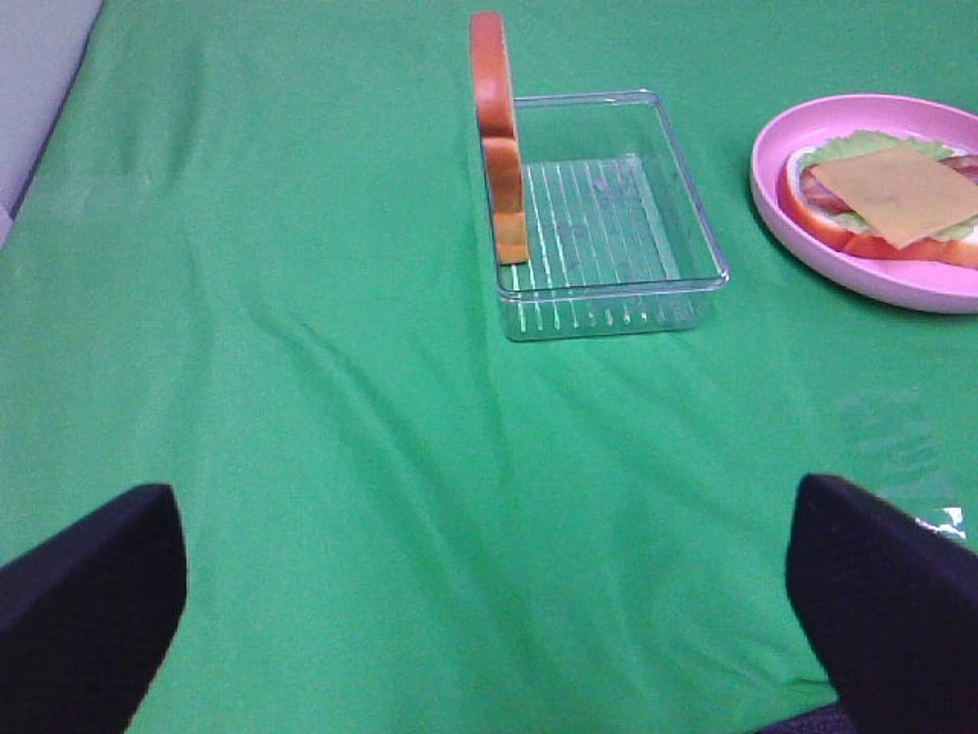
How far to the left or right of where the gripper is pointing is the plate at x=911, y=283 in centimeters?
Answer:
25.3 to the right
